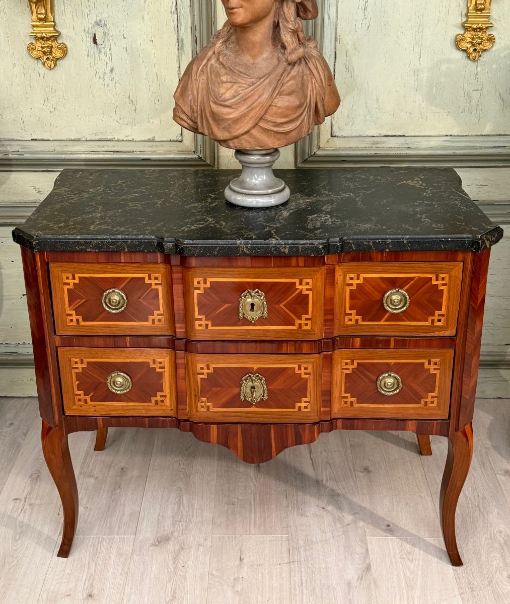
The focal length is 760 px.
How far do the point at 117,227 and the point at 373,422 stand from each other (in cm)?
92

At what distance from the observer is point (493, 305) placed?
3025 millimetres

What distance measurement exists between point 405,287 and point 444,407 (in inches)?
15.8

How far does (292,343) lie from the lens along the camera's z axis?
2.10 metres

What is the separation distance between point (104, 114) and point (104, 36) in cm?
26

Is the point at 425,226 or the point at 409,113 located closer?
the point at 425,226

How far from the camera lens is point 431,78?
2646mm

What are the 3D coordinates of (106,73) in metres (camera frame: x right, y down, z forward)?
(-0.52, -0.80, 2.66)

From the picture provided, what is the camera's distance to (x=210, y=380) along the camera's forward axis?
2152 millimetres

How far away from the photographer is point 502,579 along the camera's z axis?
7.56 feet

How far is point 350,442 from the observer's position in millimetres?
2922

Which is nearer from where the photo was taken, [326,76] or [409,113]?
[326,76]

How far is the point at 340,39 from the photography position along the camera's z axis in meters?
2.59

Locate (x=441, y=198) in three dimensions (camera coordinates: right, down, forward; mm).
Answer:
(554, -308, 2262)

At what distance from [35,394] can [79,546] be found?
900 mm

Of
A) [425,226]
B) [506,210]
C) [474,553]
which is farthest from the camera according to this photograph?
[506,210]

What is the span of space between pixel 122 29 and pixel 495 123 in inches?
53.1

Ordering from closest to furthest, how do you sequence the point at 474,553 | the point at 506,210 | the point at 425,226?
the point at 425,226 → the point at 474,553 → the point at 506,210

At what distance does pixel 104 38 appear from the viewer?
2613mm

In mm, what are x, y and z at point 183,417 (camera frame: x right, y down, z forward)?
(-208, 335, 2219)

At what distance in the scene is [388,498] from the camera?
104 inches

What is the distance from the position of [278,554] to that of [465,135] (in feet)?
5.22
